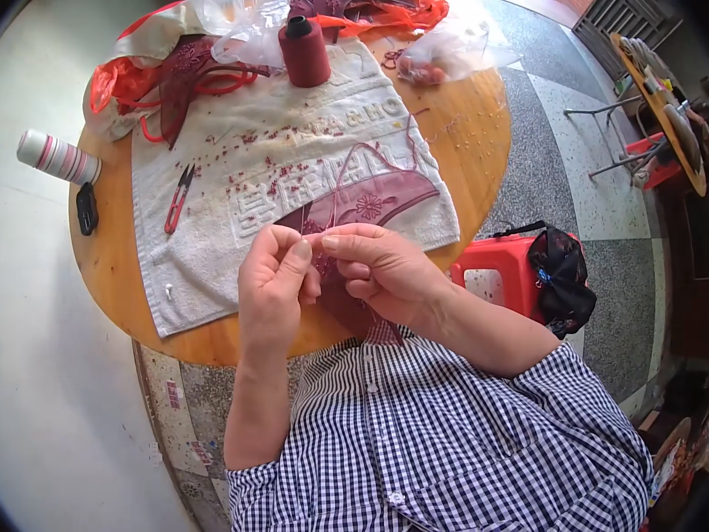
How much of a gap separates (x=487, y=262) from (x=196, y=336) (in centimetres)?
74.5

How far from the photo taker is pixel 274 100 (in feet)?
1.081

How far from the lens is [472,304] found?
9.06 inches

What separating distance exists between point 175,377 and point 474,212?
1.282 metres

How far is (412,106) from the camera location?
0.339 meters

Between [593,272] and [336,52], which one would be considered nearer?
[336,52]

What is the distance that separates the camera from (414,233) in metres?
0.312

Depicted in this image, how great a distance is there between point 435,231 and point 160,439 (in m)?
1.556

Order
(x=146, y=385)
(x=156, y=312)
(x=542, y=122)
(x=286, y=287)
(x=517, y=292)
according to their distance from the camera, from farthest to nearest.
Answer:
(x=542, y=122) > (x=146, y=385) > (x=517, y=292) > (x=156, y=312) > (x=286, y=287)

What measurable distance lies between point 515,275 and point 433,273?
0.515m

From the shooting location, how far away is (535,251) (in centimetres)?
56.8

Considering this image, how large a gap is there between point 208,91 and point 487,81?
46.3cm

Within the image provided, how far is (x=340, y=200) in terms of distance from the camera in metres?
0.319

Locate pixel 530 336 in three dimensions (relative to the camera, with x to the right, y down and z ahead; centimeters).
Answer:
(18.5, 7.3, 23.8)

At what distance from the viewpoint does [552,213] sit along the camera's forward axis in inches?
41.18

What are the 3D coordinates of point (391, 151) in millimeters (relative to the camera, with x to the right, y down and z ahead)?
(48, -145, 322)

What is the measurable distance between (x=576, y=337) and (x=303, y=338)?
148.4 cm

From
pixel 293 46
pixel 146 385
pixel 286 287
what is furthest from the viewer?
pixel 146 385

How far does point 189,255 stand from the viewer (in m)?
0.303

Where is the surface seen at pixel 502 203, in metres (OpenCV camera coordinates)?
(0.656, -0.279, 1.065)

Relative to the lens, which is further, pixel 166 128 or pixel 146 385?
pixel 146 385

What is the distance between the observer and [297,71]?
0.306m

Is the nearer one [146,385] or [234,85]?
[234,85]
